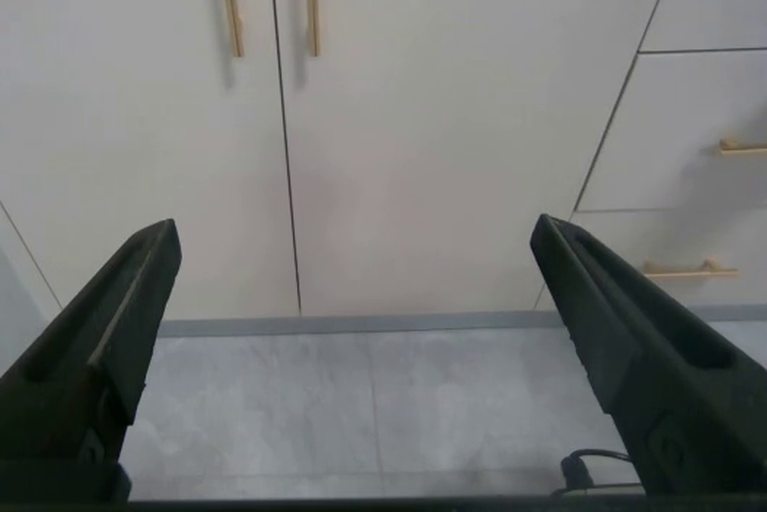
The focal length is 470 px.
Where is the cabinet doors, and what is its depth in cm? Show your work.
Position in the image: (444, 148)
Endpoints: (290, 150), (594, 150)
Span in the image = 594 − 290 = 304 px
True span ≈ 41.1 cm
Distance = focal length × true span ÷ span in the image = 470 × 41.1 ÷ 304 = 63.5 cm
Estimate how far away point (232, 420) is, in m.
0.830
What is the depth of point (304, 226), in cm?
70.6
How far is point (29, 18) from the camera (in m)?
0.486
